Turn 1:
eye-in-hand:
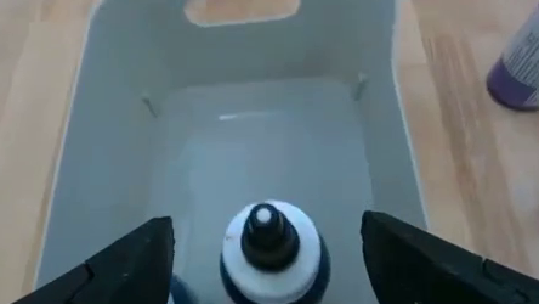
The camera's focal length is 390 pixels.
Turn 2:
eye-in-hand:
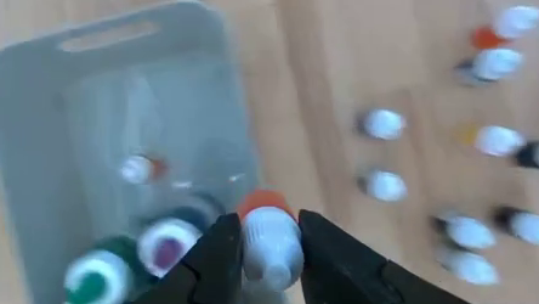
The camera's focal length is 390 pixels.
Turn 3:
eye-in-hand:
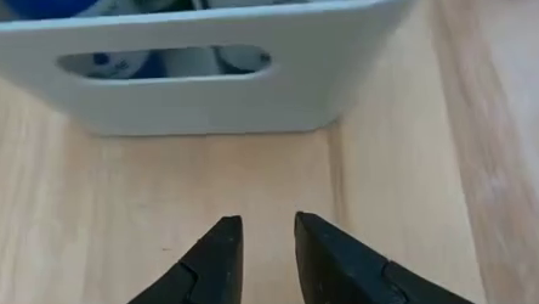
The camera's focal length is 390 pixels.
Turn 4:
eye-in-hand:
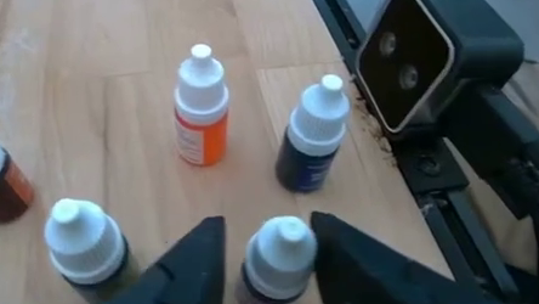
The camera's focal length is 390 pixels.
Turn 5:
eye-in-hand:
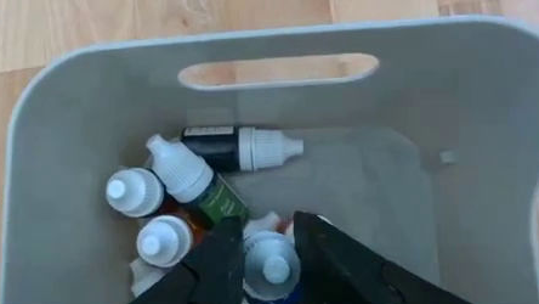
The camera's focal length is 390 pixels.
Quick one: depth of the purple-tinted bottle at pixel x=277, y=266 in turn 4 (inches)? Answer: Its depth is about 3.5 inches.
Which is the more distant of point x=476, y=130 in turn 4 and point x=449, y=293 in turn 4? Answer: That would be point x=476, y=130 in turn 4.
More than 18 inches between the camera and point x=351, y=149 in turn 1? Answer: No
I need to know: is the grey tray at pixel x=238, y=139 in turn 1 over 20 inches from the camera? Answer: No
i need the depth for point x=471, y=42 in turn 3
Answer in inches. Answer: About 6.8 inches.
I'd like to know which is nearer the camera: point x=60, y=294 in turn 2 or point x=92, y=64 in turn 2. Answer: point x=60, y=294 in turn 2
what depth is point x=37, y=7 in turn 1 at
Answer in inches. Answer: It's roughly 11.9 inches from the lens.
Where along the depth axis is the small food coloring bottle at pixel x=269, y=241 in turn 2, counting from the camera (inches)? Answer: Its depth is about 3.5 inches.
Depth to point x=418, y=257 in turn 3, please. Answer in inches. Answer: Roughly 5.6 inches from the viewpoint.
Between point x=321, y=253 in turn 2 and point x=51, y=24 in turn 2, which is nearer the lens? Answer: Going with point x=321, y=253 in turn 2.
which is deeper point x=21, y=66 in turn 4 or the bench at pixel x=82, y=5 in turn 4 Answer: The bench at pixel x=82, y=5 in turn 4, by depth.
